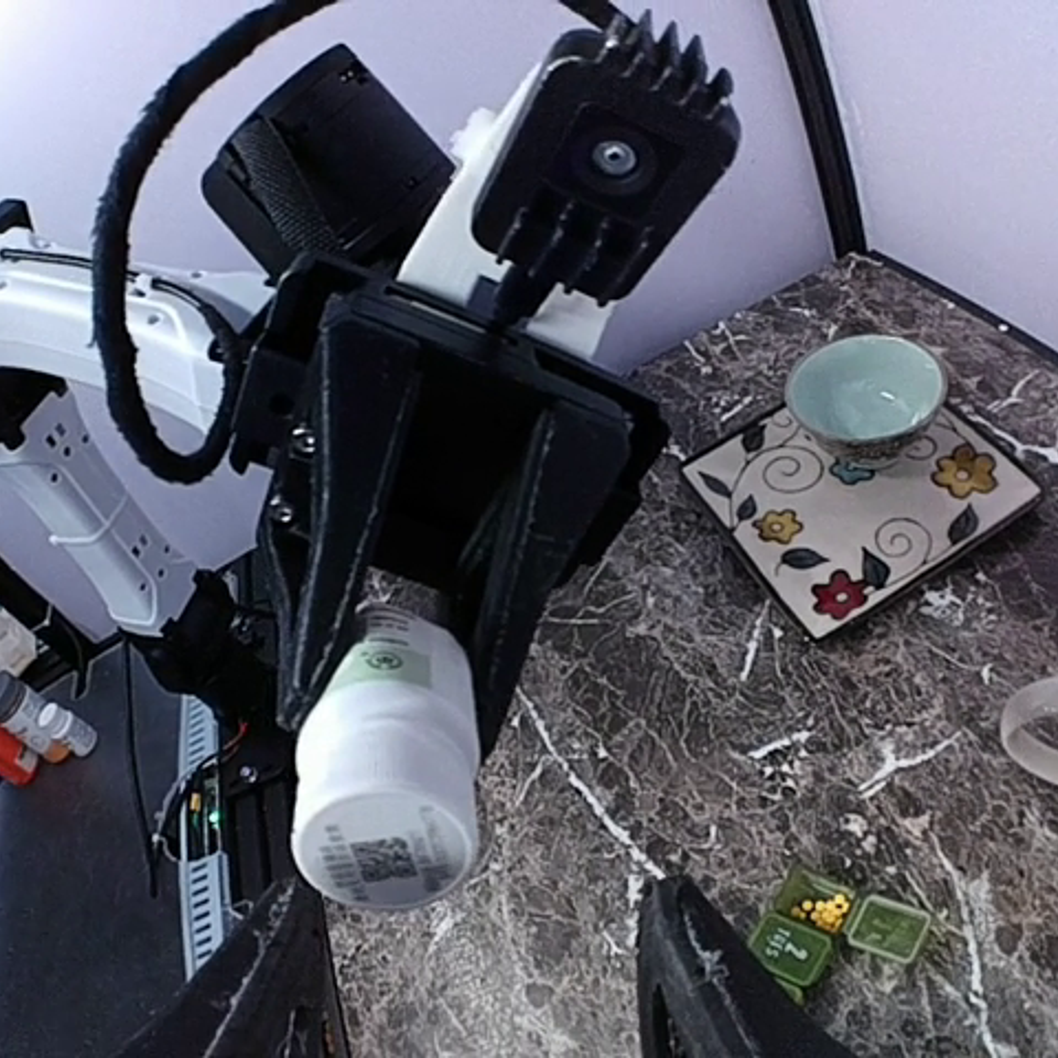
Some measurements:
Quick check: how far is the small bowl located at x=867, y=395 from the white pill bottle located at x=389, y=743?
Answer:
Around 0.529 m.
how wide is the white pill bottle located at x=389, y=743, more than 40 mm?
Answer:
Nope
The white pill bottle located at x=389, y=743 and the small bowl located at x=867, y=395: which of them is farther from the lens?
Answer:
The small bowl is further away.
